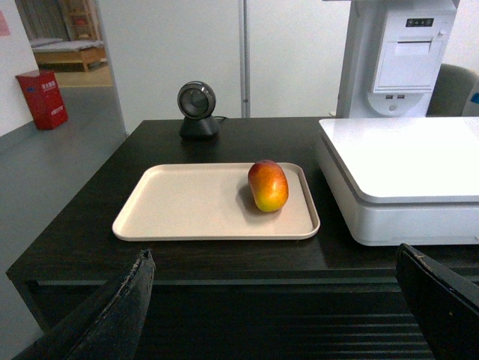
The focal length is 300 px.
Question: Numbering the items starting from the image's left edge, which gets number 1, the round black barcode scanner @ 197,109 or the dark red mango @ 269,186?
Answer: the round black barcode scanner

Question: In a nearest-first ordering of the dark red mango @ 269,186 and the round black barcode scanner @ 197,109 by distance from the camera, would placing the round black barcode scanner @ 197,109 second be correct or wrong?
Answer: correct

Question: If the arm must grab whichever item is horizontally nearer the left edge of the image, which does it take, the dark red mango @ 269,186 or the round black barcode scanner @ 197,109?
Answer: the round black barcode scanner

